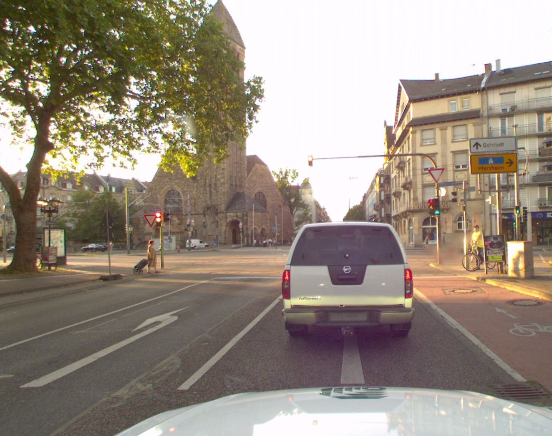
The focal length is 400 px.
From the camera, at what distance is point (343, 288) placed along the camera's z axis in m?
5.22

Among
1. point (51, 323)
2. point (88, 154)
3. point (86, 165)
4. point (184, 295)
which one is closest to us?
point (51, 323)

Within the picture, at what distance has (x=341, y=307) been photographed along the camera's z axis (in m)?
5.31

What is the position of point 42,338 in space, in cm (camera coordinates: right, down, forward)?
(-371, 198, 738)

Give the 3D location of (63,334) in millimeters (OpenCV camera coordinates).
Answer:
(-3492, 1977, 7567)

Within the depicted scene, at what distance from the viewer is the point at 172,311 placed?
30.1 feet

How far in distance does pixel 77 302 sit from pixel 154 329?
578cm

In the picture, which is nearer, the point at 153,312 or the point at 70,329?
the point at 70,329

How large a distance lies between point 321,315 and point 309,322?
0.18 m

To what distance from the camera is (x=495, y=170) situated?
475 inches

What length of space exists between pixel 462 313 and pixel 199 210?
259ft

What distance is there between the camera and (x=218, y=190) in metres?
81.4

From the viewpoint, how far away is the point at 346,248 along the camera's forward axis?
5856 mm

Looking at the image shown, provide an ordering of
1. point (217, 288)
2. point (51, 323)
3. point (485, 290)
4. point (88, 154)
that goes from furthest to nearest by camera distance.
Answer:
point (88, 154), point (217, 288), point (485, 290), point (51, 323)

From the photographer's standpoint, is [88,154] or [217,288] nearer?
[217,288]

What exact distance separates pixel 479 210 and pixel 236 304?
43.1 m

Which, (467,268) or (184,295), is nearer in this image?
(184,295)

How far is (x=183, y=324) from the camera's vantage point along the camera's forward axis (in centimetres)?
756

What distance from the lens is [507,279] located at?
1007cm

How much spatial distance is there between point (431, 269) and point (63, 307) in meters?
12.7

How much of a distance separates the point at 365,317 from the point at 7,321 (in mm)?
8074

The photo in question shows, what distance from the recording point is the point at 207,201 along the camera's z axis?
8287cm

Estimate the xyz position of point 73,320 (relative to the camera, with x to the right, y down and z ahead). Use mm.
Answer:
(-4005, 2090, 9092)
